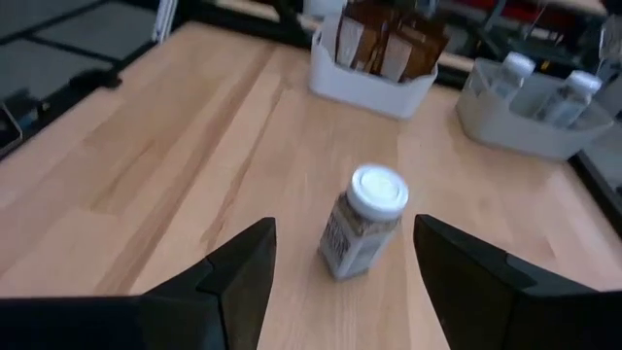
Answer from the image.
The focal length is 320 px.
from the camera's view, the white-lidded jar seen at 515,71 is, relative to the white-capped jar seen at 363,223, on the right.
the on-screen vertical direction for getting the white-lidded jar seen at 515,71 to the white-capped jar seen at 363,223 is down
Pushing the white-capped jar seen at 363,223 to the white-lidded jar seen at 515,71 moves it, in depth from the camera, farther
